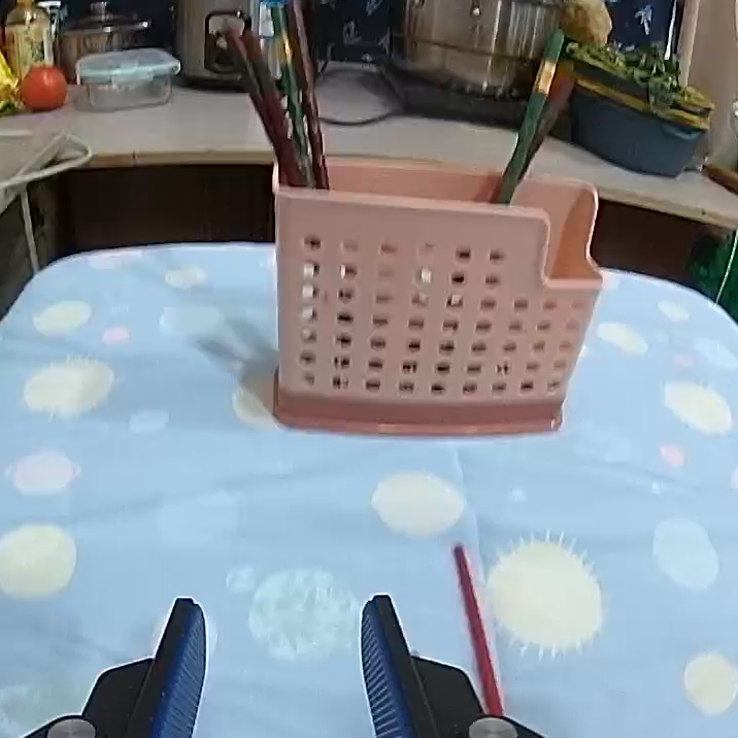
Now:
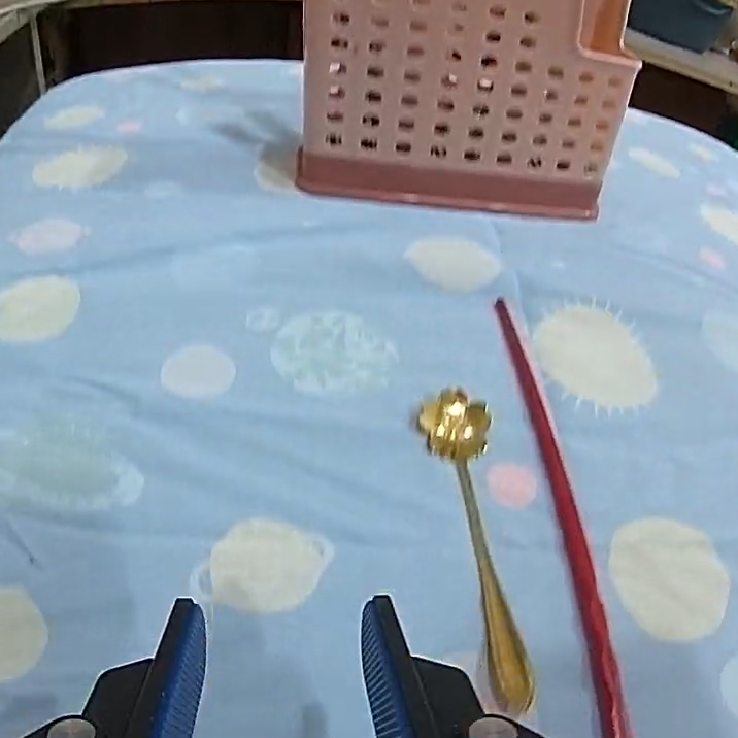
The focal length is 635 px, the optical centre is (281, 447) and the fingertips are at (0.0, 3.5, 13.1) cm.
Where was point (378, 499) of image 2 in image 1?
out of view
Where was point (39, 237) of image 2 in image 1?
[34, 475]
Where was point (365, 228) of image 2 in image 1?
[336, 471]
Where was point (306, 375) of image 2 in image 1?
[279, 639]
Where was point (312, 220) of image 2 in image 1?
[287, 463]
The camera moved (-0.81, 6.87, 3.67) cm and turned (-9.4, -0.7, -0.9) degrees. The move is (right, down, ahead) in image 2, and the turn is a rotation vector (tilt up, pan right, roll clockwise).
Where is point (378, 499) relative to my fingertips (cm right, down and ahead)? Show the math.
Match in image 1: out of view, so can't triangulate
Depth ≈ 21.5 cm
Right of the camera = (x - centre x) × depth / focal length = (378 - 281) × 21.5 / 635 = 3.3 cm
Down from the camera = (y - centre y) × depth / focal length = (499 - 447) × 21.5 / 635 = 1.8 cm
Offset = (right, down, depth) - fingertips = (3.3, 1.8, 21.5) - (0.0, 3.5, 13.1) = (3.3, -1.7, 8.4) cm
Would the fingertips close on that exact spot? no
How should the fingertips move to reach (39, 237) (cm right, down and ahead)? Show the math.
Match in image 1: (34, 475)
Lens distortion: too large to triangulate
Depth ≈ 30.8 cm
Right of the camera ≈ -12.9 cm
Down from the camera ≈ -11.2 cm
Offset = (right, down, depth) - fingertips = (-12.9, -11.2, 30.8) - (0.0, 3.5, 13.1) = (-12.9, -14.7, 17.7) cm
Would the fingertips close on that exact spot? no
